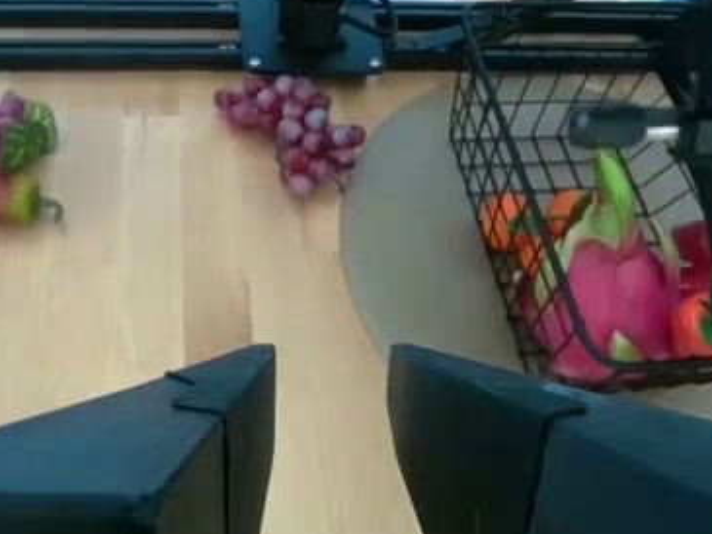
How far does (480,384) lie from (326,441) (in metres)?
0.357

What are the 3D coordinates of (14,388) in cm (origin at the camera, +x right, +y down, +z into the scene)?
(-22.6, 8.1, 39.3)

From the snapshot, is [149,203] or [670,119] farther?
[149,203]

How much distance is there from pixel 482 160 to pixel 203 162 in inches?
9.62

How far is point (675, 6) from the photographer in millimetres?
690

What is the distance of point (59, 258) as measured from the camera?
0.451 metres

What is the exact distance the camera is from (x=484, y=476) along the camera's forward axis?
7.6 cm

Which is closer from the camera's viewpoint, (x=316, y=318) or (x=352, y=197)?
(x=316, y=318)

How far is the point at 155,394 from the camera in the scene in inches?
2.66

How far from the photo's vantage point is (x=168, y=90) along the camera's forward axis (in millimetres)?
561

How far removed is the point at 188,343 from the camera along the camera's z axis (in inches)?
17.12

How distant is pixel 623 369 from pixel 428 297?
0.523ft

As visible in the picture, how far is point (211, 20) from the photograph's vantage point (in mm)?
602

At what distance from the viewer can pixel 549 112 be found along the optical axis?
0.628m

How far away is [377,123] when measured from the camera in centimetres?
58.2

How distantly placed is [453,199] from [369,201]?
2.88 inches

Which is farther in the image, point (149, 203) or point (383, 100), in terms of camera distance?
point (383, 100)

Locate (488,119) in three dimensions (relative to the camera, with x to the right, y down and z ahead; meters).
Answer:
(0.120, -0.136, 0.600)

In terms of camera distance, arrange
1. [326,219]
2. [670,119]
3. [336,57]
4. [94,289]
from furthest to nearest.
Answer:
[336,57] > [326,219] > [94,289] > [670,119]

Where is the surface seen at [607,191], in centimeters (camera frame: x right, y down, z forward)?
(14.7, -4.4, 39.3)

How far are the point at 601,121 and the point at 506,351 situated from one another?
18.4cm

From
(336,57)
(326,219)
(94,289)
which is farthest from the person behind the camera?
(336,57)

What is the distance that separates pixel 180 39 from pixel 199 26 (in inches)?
1.11
